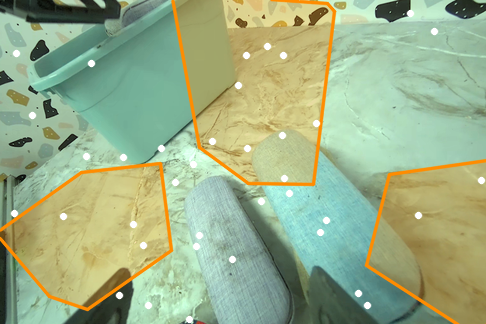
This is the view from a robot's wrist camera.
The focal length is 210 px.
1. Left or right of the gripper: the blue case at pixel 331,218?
right
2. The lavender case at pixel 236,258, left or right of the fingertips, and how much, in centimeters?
right 1.3 cm
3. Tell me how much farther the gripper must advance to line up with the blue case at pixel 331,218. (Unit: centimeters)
approximately 5.2 cm
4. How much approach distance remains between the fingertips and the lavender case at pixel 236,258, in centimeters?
approximately 6.3 cm
